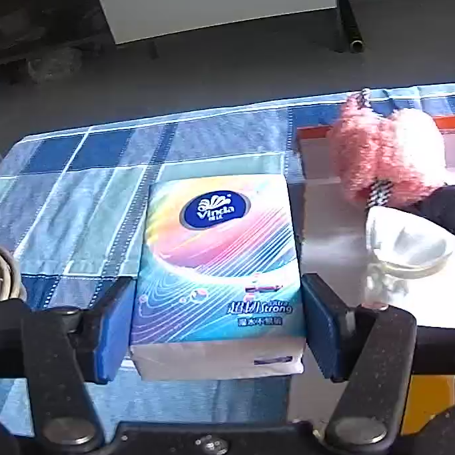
### 2 centimeters of clearance, enough for the colourful tissue pack near (217, 309)? Return a boolean.
False

### Give the depth of the colourful tissue pack near (217, 309) relative to the camera. A rough figure will do.
Depth: 13 centimeters.

### How far from the fluffy pink plush near (402, 149) is the blue checked cloth near (65, 201)? A rough figure will do.
Close to 31 centimeters.

